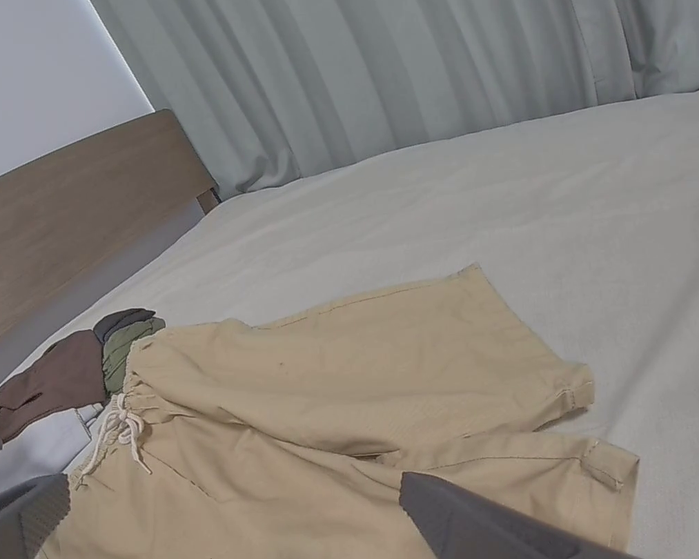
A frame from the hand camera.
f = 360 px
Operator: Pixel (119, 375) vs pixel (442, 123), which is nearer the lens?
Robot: pixel (119, 375)
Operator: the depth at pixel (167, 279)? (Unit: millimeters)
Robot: 796
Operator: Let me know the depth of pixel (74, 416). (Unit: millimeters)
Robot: 362
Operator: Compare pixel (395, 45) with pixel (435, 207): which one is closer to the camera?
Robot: pixel (435, 207)
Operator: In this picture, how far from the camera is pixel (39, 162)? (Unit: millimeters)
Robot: 795
